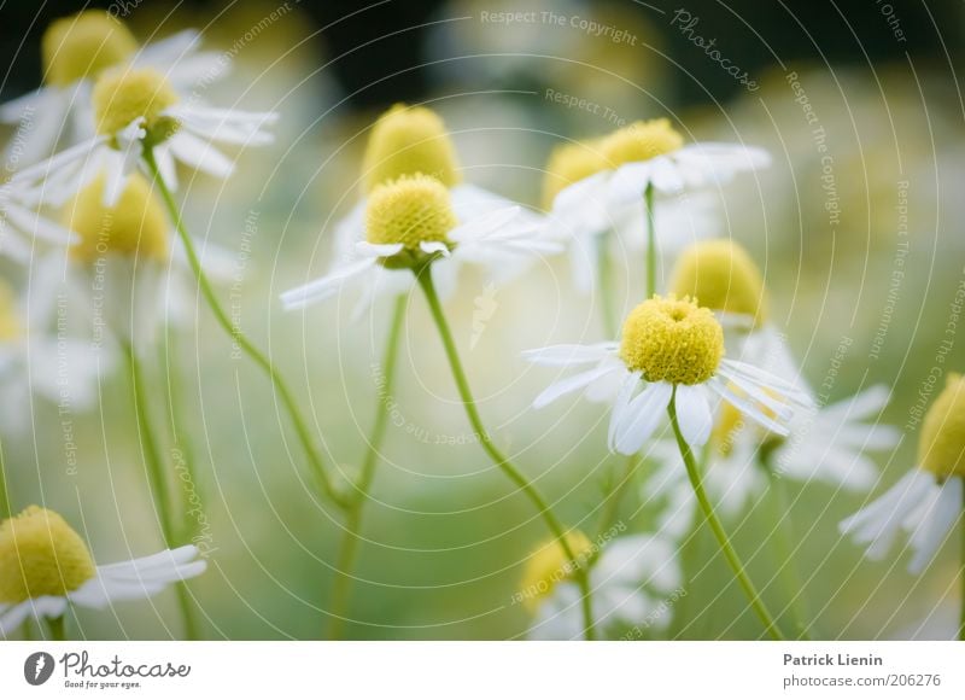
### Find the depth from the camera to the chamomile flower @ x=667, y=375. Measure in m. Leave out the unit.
0.113

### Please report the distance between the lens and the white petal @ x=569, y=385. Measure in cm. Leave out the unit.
11.8

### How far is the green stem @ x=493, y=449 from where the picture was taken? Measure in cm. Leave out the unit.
11.4

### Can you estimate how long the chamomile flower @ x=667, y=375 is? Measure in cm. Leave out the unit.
2.1

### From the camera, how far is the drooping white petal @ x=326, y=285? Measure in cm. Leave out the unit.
12.4

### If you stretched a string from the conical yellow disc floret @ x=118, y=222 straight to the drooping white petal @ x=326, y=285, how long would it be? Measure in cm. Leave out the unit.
1.8

